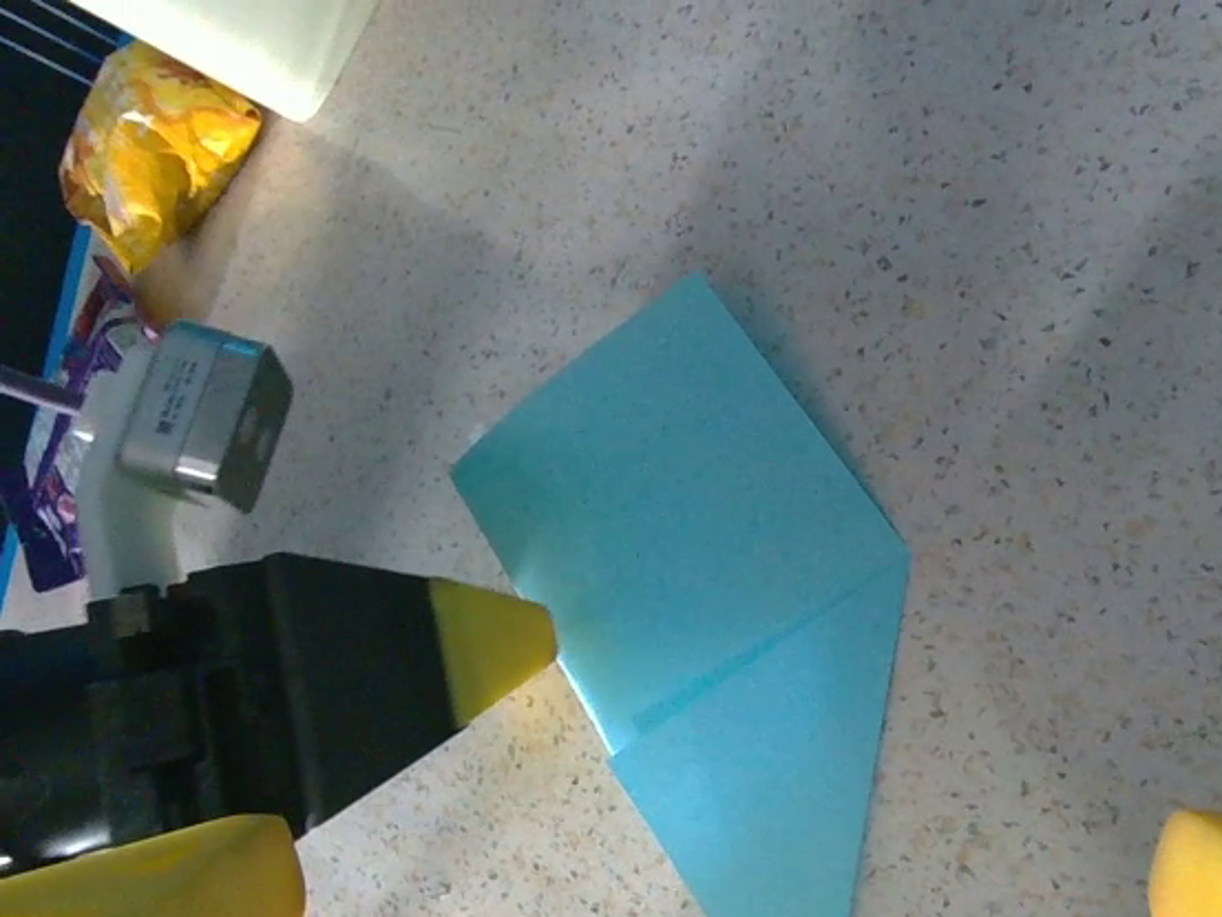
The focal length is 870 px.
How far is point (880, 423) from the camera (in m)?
0.23
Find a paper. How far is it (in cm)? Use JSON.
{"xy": [659, 498], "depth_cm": 24.9}
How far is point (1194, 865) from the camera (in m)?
0.09
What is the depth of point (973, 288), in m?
0.22
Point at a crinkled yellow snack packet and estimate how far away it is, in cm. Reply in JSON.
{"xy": [160, 142], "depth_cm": 44.7}
